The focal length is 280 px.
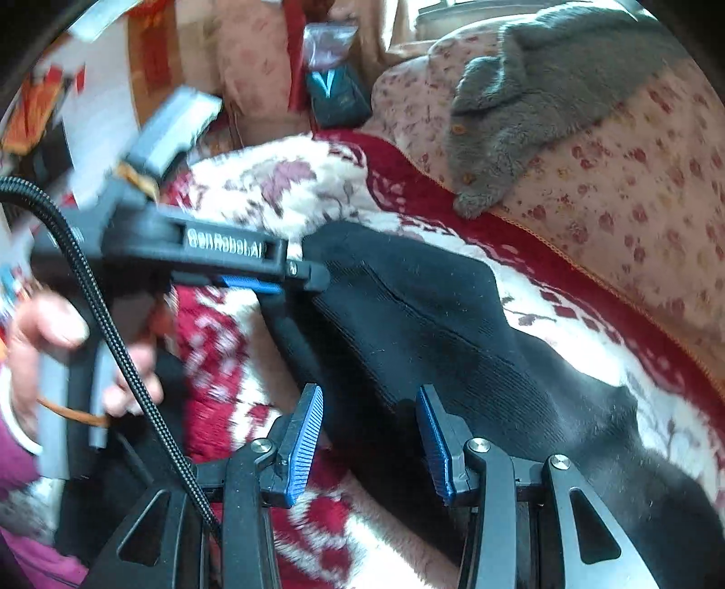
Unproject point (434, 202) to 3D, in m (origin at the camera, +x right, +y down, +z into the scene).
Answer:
(0.127, -0.215, 0.466)

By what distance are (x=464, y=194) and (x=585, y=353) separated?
0.336m

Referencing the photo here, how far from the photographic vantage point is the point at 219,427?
0.173 meters

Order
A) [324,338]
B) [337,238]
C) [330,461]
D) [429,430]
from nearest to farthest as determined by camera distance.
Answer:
[429,430]
[330,461]
[324,338]
[337,238]

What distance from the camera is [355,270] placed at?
7.61 inches

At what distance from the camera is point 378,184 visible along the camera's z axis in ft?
1.611

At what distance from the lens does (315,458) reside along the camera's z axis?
0.150 metres

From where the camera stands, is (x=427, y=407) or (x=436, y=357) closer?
(x=427, y=407)

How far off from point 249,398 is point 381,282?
0.125m

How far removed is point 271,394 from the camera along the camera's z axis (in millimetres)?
187

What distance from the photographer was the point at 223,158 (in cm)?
54.5

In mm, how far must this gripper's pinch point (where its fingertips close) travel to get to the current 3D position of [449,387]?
41

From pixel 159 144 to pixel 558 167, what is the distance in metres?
0.487

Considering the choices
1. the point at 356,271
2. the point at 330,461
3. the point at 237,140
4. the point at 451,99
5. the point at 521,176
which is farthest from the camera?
the point at 237,140

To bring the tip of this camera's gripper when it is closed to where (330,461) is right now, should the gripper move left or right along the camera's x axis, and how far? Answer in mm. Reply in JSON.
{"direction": "left", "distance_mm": 21}

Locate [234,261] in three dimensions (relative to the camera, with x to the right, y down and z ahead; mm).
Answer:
(-53, -24, 104)

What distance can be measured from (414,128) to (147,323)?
66.2cm

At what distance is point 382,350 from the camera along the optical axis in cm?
14.5

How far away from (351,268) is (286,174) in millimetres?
364

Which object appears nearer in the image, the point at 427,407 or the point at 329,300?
the point at 427,407

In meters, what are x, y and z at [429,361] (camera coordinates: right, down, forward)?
(0.034, 0.021, 0.142)

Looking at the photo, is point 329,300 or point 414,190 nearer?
point 329,300

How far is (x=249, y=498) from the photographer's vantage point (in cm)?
5.4

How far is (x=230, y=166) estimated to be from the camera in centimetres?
47.6

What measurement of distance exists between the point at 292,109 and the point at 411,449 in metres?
1.060

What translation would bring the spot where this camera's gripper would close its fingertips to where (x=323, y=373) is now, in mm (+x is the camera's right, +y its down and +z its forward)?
(-25, -6, 28)

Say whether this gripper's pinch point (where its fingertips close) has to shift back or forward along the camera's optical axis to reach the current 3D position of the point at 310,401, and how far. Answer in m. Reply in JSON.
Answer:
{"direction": "back", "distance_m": 0.027}
